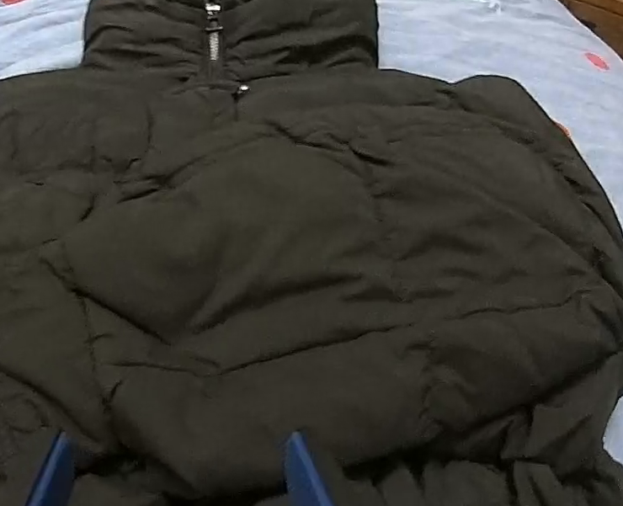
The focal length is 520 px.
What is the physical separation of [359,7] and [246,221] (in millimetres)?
331

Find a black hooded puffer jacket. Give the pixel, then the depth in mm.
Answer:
[188,209], 221 mm

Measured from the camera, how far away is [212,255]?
0.693ft

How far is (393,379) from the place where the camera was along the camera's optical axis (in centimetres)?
18.5

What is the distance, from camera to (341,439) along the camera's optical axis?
0.175 meters

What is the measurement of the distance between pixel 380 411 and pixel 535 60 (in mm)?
576

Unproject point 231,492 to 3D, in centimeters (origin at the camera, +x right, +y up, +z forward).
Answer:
(-2.5, -8.3, 16.6)

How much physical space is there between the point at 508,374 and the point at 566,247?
0.264ft

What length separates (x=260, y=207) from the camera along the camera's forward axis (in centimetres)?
21.9

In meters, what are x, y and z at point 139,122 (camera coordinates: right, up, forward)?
(-0.118, 0.095, 0.346)

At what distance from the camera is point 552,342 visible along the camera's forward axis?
0.659 ft

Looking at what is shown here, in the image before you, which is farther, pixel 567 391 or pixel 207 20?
pixel 207 20

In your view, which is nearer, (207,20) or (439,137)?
(439,137)

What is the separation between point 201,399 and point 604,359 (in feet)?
0.602

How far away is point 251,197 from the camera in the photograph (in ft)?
0.728

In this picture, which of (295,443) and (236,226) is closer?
(295,443)

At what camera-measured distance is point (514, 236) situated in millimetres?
229

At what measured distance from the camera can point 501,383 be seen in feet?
0.632
